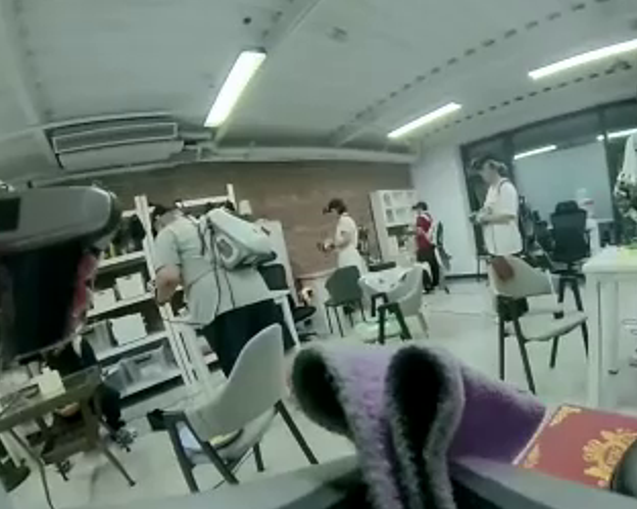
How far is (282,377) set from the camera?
1144 millimetres

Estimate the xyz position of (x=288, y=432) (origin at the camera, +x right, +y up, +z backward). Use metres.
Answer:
(-0.239, -1.099, -1.794)

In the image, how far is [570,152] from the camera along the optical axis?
365.5 cm

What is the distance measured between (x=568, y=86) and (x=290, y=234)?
15.568ft

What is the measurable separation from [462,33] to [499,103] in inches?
86.12

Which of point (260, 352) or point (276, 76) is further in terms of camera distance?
point (276, 76)

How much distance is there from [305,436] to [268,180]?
375.8cm

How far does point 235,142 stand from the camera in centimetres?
444.8

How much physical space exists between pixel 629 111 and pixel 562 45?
1687 mm

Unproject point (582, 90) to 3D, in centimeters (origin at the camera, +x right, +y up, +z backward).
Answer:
(356.1, 261.3, -320.2)

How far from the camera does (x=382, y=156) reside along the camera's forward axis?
5.373 meters

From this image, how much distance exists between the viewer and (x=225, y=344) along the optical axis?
1.700 m

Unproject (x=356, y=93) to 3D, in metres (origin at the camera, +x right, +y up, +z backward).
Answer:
(0.387, 2.057, -3.805)

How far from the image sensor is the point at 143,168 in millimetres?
3878

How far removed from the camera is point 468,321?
287.9 centimetres

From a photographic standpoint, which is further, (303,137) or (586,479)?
(303,137)

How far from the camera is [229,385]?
36.84 inches

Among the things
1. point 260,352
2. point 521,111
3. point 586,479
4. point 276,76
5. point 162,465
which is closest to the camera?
point 586,479

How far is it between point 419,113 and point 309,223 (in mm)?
2385

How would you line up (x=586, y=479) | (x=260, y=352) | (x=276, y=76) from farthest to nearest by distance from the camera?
(x=276, y=76), (x=260, y=352), (x=586, y=479)

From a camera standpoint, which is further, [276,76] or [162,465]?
[276,76]

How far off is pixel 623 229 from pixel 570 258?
1.173 metres

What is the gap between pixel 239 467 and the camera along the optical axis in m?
1.537
